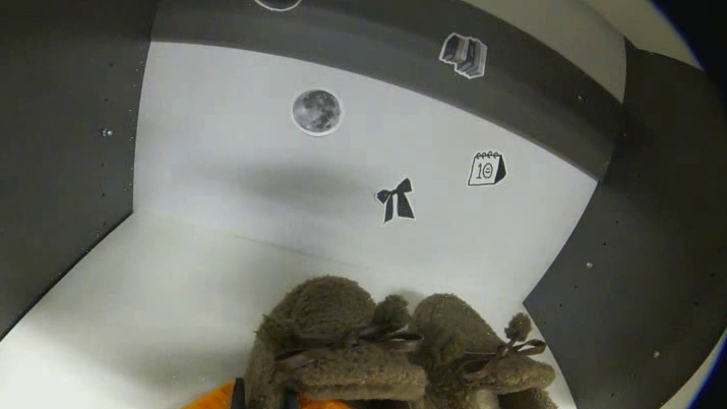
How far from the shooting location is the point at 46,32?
0.302ft

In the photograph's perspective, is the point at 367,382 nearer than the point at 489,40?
Yes

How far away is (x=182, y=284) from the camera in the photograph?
0.234 m

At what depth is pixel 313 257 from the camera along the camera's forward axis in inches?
13.96

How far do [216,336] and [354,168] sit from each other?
0.211 meters

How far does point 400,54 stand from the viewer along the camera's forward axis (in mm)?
268

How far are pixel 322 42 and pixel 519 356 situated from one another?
30.2 centimetres

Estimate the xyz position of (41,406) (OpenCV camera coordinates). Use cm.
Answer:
(-16.8, 12.7, 7.5)

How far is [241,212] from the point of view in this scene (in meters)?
0.328

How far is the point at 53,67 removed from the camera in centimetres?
11.3

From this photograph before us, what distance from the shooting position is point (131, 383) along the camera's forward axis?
12.9 cm

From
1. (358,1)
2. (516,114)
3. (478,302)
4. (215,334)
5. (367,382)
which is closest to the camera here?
(367,382)

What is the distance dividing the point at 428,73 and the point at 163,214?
331 mm

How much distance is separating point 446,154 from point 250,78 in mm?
201

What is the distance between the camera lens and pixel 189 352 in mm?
173

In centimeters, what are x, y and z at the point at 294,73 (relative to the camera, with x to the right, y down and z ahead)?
(-5.4, -13.6, 27.0)

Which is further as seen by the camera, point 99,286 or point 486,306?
point 486,306

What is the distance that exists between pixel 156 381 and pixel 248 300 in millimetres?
116

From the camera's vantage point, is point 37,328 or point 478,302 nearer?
point 37,328

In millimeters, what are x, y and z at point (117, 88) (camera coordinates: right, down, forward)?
(-198, -125, 204)

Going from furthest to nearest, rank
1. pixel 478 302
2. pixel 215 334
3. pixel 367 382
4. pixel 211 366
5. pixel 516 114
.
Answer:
pixel 478 302 → pixel 516 114 → pixel 215 334 → pixel 211 366 → pixel 367 382

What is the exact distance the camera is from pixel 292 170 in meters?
0.313

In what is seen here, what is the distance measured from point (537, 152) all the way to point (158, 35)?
0.405 meters
